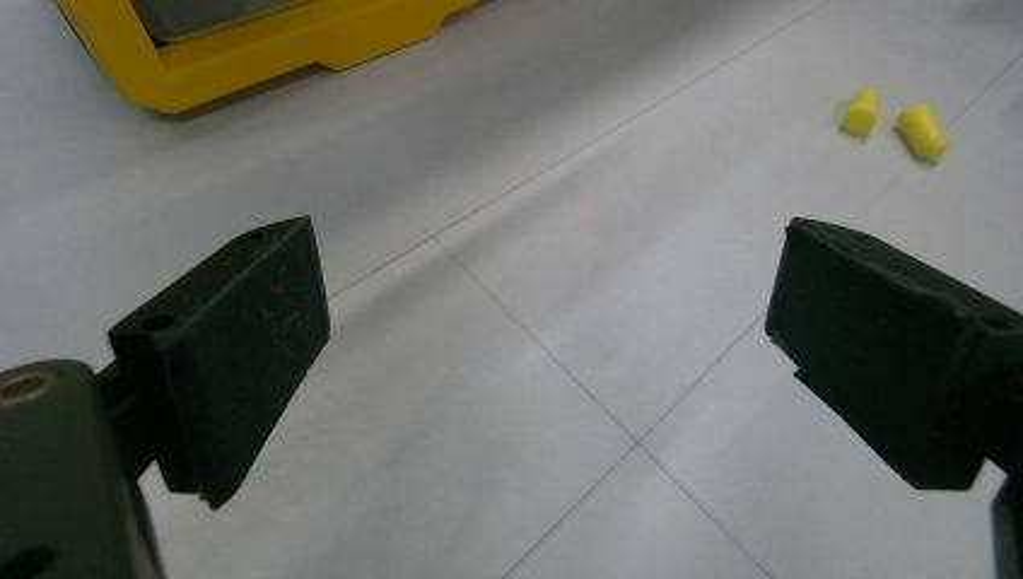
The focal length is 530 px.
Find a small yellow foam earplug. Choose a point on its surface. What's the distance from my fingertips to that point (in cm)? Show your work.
Where the fingertips would meet: pixel (534, 267), depth ≈ 10.8 cm
Small yellow foam earplug: pixel (918, 124), depth ≈ 22.0 cm
Ahead = object depth - fingertip depth = 22.0 - 10.8 = 11.2 cm
Right of the fingertips ≈ 16.7 cm
Down from the fingertips ≈ -6.6 cm
Distance = √(ahead² + right² + down²) = √(11.2² + 16.7² + (-6.6)²) = 21.2 cm
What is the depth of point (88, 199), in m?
0.174
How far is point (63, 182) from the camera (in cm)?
17.7
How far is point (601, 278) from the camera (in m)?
0.172
